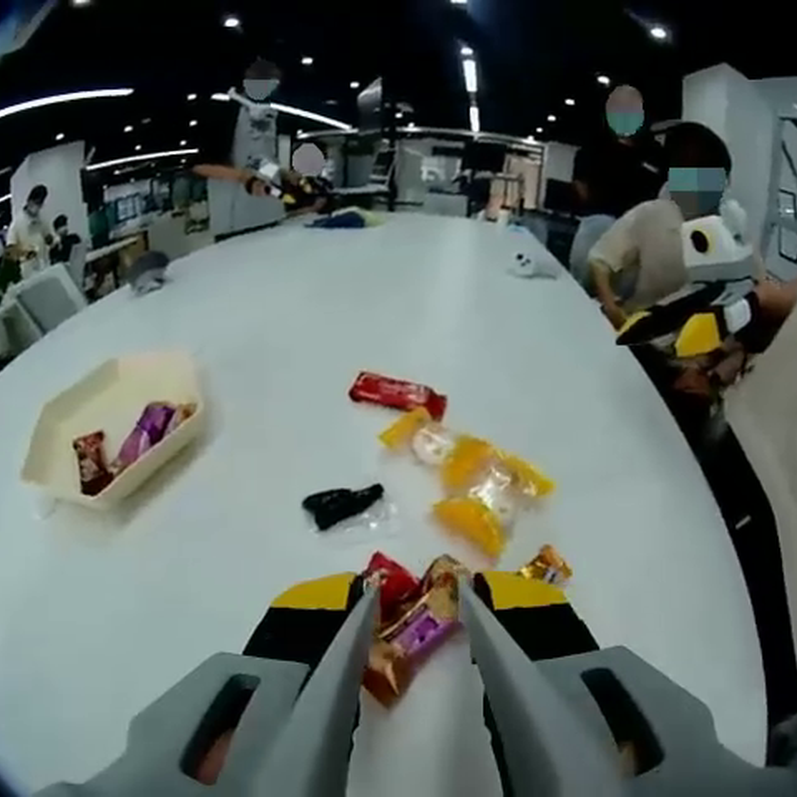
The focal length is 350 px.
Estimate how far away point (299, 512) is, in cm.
21.3
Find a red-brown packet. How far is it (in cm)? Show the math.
Position in the image: (372, 389)
Opposite edges: (352, 384), (446, 406)
Size in pixels = √((446 - 352)² + (406 - 384)²) = 97 px
True size ≈ 8.4 cm
Distance = focal length · true size / size in pixels = 350 · 8.4 / 97 = 30.3 cm
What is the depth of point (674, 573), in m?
0.17
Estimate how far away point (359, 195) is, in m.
1.62
